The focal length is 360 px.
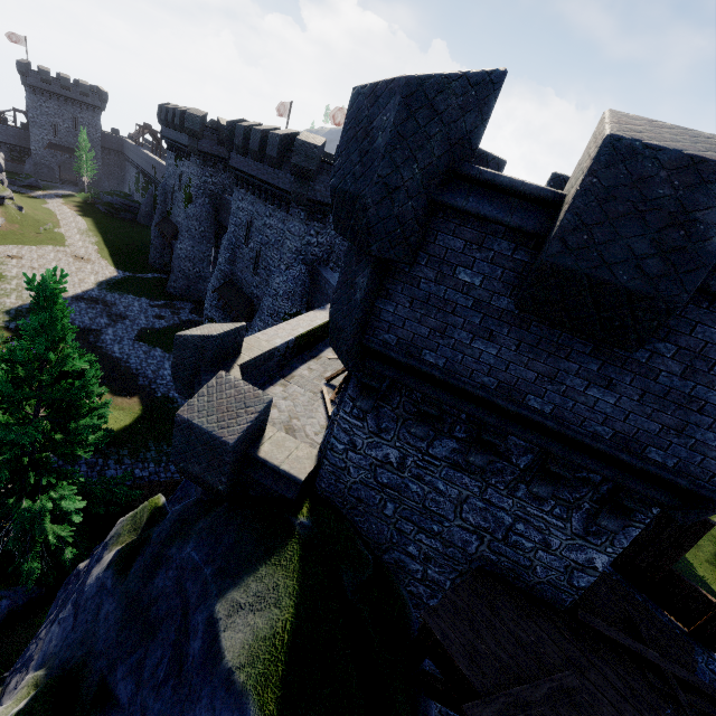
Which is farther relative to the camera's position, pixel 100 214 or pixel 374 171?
pixel 100 214

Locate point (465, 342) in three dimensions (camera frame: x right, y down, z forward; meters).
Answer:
(1.45, -0.20, 4.80)

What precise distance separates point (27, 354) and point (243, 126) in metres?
20.5

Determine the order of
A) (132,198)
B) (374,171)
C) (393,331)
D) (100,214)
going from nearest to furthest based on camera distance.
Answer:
(374,171)
(393,331)
(100,214)
(132,198)

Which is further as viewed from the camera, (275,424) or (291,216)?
(291,216)

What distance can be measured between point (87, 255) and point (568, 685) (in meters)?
50.1

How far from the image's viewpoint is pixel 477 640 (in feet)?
17.2

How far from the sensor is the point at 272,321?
23.6 metres

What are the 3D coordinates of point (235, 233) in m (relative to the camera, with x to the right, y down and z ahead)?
(-9.47, -9.64, 27.67)

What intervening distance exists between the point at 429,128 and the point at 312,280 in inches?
807

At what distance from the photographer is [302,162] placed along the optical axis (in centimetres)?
1930

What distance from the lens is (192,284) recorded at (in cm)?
3797

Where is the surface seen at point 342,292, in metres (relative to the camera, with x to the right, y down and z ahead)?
(-0.23, -0.99, 5.43)

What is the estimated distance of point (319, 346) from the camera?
1518 centimetres

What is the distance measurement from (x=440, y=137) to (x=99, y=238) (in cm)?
5490

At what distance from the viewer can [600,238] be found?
3.52m

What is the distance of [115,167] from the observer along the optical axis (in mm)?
72125

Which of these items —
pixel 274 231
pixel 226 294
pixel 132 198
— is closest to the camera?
pixel 274 231

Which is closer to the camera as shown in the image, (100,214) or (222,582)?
(222,582)

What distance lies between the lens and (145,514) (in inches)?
372

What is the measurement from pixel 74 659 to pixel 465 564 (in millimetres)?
8346

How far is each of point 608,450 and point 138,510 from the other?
35.6 feet

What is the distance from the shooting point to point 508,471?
567cm
